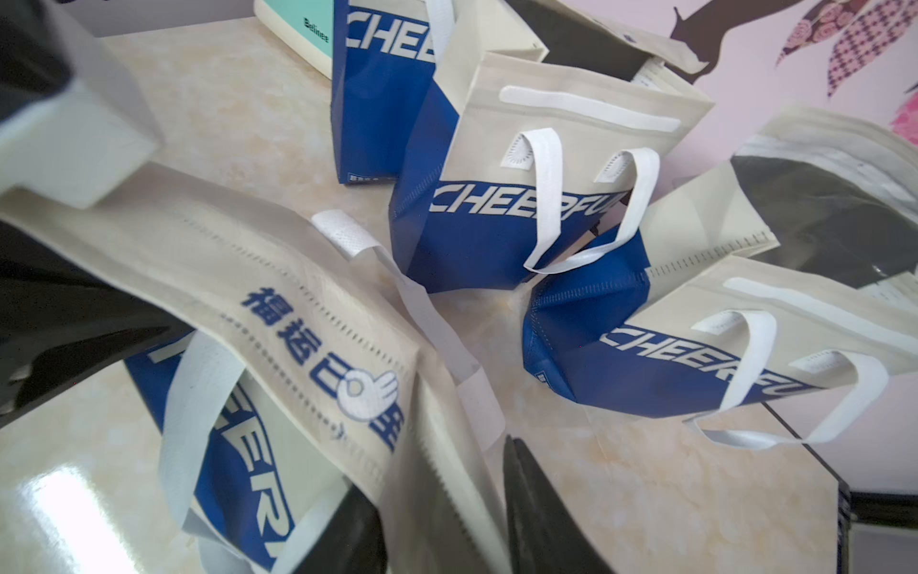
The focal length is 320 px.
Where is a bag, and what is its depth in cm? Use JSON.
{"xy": [508, 108], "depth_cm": 19.7}
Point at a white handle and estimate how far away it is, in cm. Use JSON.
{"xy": [543, 138], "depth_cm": 21.5}
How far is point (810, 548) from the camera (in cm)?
41.1
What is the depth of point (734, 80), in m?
0.382
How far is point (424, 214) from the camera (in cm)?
27.0
